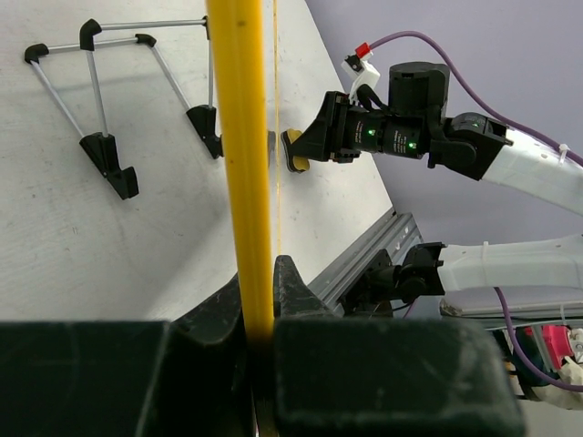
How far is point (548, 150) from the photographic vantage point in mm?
425

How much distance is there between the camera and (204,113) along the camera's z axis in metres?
0.455

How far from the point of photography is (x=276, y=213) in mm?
543

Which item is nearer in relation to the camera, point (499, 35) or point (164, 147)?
point (164, 147)

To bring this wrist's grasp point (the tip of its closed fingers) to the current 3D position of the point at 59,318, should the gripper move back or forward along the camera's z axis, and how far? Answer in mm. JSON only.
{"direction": "forward", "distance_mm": 160}

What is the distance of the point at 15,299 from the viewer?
0.291 metres

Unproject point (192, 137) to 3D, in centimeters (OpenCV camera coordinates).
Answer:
(-12.0, -10.9, 46.5)

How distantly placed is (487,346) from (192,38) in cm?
56.7

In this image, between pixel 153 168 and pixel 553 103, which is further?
pixel 553 103

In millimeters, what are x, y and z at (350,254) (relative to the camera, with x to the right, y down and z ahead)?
(121, 60, 663)

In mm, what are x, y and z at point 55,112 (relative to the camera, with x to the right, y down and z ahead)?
(-227, -108, 349)

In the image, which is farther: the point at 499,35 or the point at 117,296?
the point at 499,35

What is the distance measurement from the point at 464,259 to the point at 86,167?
52.0 centimetres

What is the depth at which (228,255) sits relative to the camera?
0.460m

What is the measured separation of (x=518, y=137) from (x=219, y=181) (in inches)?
14.91

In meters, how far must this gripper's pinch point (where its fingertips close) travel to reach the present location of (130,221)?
0.279

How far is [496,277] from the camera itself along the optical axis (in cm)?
51.6

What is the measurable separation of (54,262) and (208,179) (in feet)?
0.675

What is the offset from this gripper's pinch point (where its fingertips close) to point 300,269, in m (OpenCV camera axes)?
(0.029, 0.056, 0.404)

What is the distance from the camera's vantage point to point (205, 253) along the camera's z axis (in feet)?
1.430

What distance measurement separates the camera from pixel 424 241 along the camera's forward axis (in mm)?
902

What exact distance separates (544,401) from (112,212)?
6.753 ft

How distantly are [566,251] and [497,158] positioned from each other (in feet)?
0.548

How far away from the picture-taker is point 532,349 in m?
1.467

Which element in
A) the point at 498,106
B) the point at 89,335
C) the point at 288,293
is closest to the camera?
the point at 89,335

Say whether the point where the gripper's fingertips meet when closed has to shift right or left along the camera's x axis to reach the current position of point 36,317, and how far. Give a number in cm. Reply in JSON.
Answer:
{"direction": "left", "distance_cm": 20.4}

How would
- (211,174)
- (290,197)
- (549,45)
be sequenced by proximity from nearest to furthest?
1. (211,174)
2. (290,197)
3. (549,45)
